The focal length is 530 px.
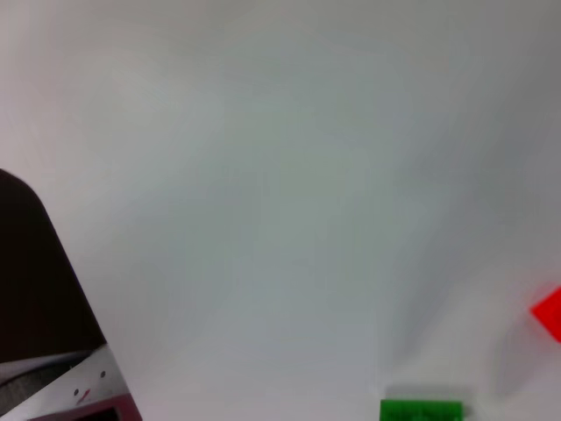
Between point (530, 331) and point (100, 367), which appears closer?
point (530, 331)

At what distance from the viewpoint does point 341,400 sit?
0.23m

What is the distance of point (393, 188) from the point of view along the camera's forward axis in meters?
0.24

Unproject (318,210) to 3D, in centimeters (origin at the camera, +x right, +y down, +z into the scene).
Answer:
(1.5, -0.1, 24.5)

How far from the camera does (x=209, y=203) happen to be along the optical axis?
10.38 inches

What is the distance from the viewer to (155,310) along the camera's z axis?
0.871ft

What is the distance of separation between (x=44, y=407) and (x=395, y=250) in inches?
36.47

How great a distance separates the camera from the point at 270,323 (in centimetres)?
24.5

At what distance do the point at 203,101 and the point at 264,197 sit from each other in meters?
0.06

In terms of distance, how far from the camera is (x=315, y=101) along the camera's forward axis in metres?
0.25

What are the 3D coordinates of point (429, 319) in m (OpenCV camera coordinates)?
(0.060, 0.045, 0.224)

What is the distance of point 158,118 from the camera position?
0.28 meters

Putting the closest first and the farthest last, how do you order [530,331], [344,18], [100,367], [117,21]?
[530,331] < [344,18] < [117,21] < [100,367]

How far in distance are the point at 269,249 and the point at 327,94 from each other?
78 mm

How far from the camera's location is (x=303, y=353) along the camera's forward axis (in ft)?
0.78

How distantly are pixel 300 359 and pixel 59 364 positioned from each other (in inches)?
38.00

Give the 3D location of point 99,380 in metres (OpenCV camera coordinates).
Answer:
(-0.319, 0.287, 0.916)

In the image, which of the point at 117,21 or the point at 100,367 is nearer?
the point at 117,21

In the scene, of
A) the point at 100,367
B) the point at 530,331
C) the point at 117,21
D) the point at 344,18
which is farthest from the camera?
the point at 100,367

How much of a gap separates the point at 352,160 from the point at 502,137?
6.3cm

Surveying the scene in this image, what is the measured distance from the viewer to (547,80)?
0.724 feet

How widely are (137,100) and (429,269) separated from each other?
174mm
